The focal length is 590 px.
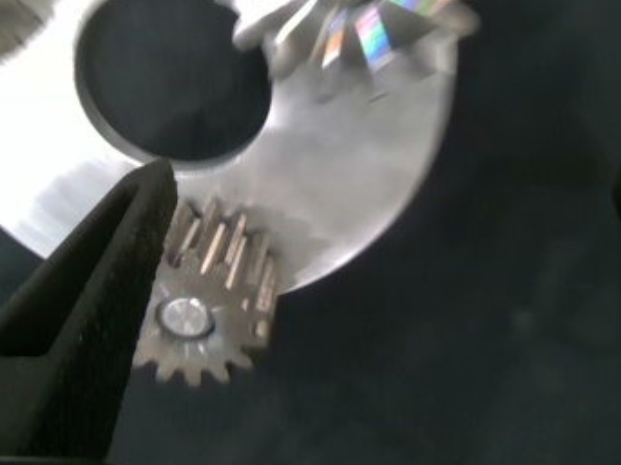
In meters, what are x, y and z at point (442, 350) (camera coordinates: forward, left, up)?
(0.193, -0.043, -0.038)

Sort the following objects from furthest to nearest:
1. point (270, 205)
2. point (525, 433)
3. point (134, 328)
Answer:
1. point (525, 433)
2. point (270, 205)
3. point (134, 328)

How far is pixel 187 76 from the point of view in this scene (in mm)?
154

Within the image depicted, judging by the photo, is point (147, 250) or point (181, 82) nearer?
point (147, 250)

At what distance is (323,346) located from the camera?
0.20 m

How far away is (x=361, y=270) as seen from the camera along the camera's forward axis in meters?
0.18

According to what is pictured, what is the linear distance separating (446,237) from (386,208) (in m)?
0.02

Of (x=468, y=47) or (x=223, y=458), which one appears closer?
(x=468, y=47)

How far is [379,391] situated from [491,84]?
0.360 feet

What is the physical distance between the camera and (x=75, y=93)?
0.15 metres

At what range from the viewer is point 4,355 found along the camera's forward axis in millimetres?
81

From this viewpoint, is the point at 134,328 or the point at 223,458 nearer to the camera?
the point at 134,328

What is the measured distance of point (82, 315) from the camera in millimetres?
85

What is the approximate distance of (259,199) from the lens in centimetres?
16.1

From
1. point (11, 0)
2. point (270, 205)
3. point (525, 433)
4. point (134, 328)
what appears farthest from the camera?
point (525, 433)

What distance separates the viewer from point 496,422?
0.678 ft

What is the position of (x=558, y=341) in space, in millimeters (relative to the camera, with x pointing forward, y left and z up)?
(188, -80, -35)

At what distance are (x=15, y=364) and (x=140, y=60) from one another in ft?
0.32

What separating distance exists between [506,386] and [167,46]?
15.1 cm

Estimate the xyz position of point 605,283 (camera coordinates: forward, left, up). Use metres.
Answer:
(0.176, -0.091, -0.016)

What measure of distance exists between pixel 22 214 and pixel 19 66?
4.4cm

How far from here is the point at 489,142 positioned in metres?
0.16

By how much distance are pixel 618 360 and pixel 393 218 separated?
0.10 meters
